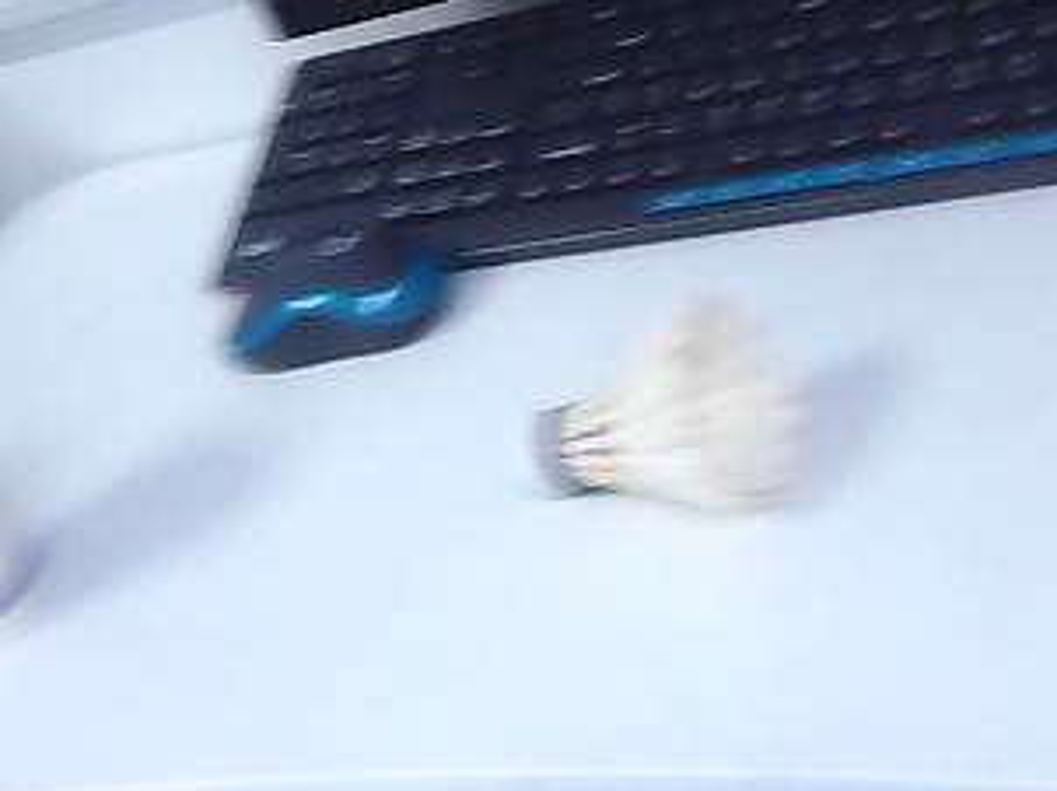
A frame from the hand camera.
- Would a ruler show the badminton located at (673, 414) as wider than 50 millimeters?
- yes
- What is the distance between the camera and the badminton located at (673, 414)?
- 451 millimeters
